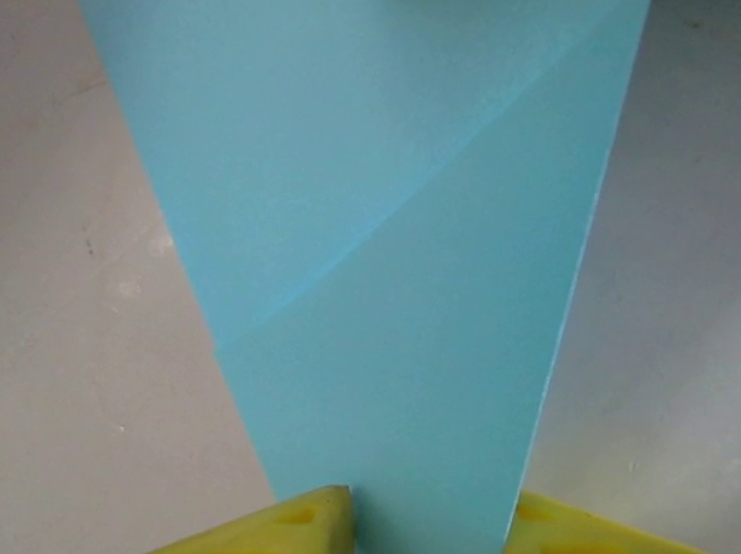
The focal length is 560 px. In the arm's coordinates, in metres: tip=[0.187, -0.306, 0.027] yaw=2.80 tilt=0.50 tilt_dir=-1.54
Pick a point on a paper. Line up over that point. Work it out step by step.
Paper: pixel (390, 250)
Where the gripper would land: (421, 501)
Error right in the image ≈ -0.007 m
Error up in the image ≈ 0.045 m
Image right, in the arm's axes = (cos(yaw), sin(yaw)) = (cos(2.80), sin(2.80)) = (-0.942, 0.335)
Image up, in the arm's axes = (-sin(yaw), cos(yaw)) = (-0.335, -0.942)
Move = error right · image right + error up · image up = -0.007 · (-0.942, 0.335) + 0.045 · (-0.335, -0.942) = (-0.008, -0.045) m
New position = tip + move = (0.187, -0.306) + (-0.008, -0.045) = (0.179, -0.351) m
Distance to move = √((-0.008)² + (-0.045)²) = 0.046 m
Lined up before moving (within 0.02 m)? 0.046 ≥ 0.02, so no
